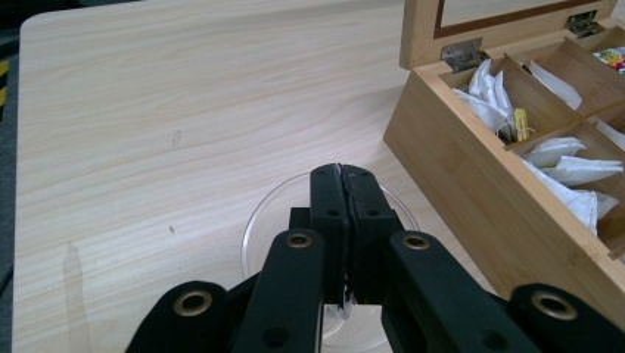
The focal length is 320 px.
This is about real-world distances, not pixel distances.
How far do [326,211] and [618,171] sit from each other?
0.689 feet

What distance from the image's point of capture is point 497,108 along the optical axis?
19.8 cm

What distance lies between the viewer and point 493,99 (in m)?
0.209

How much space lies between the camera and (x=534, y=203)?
16.7 centimetres

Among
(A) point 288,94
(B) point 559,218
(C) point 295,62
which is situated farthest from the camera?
(C) point 295,62

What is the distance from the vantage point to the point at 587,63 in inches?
9.85

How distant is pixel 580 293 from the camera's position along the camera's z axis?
0.525 feet

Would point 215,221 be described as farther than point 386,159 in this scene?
No

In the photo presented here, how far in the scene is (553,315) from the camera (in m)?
0.054

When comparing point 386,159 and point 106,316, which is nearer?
point 106,316

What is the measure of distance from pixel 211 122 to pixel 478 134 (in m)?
0.205

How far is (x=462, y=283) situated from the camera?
6.0 cm

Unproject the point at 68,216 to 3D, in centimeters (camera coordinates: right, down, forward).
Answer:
(-16.7, 2.8, 21.7)

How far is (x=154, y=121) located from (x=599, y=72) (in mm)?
358

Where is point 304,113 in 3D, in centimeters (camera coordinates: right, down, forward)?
(-0.7, -5.7, 28.9)

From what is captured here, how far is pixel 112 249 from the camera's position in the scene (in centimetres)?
20.7

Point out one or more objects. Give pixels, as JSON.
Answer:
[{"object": "clear shallow dish", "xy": [276, 214]}]

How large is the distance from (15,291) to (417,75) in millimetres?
284
